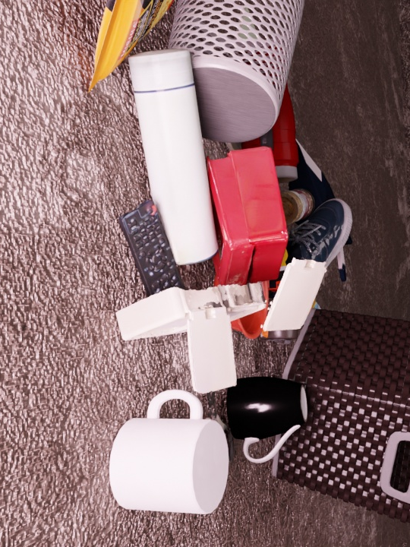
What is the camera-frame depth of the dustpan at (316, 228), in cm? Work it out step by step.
Edge pixels: (296, 142), (343, 282)
True size across the line of sight ~ 29.4 cm
Size in the image = sqrt((343 - 296)**2 + (282 - 142)**2) = 148 px
Focal length ~ 700 px
Depth = focal length * true size / size in the image = 700 * 29.4 / 148 = 139.1 cm
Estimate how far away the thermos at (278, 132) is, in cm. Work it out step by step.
Edge pixels: (287, 85), (232, 148)
True size across the line of sight ~ 12.2 cm
Size in the image = sqrt((287 - 232)**2 + (148 - 85)**2) = 84 px
Depth = focal length * true size / size in the image = 700 * 12.2 / 84 = 101.7 cm
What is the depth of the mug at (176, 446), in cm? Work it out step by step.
Edge pixels: (171, 389), (171, 512)
True size across the line of sight ~ 12.6 cm
Size in the image = 512 - 389 = 123 px
Depth = focal length * true size / size in the image = 700 * 12.6 / 123 = 71.7 cm
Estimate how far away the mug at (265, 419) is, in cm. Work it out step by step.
Edge pixels: (266, 376), (266, 461)
True size across the line of sight ~ 11.8 cm
Size in the image = 461 - 376 = 85 px
Depth = focal length * true size / size in the image = 700 * 11.8 / 85 = 97.2 cm
